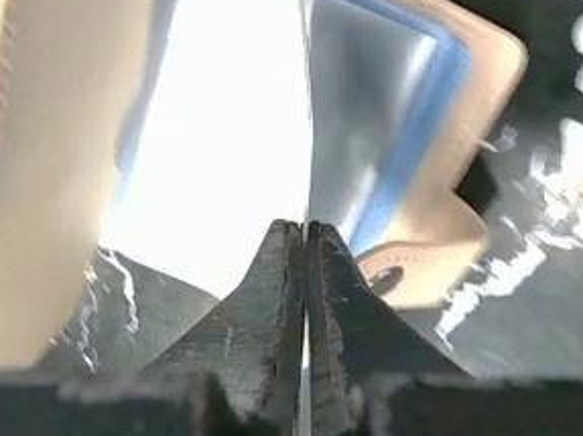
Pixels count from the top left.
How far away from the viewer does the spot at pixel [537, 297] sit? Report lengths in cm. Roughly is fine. 19 cm
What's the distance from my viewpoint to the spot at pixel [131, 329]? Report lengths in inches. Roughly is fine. 10 in
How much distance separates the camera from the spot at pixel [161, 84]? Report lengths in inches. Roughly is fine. 8 in
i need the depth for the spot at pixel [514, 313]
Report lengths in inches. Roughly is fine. 8 in
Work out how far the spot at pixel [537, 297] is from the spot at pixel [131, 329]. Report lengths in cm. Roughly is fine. 12 cm
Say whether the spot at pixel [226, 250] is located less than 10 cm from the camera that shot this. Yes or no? no
